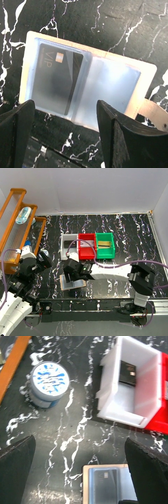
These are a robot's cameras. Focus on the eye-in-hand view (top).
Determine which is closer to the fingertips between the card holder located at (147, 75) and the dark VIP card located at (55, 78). the dark VIP card
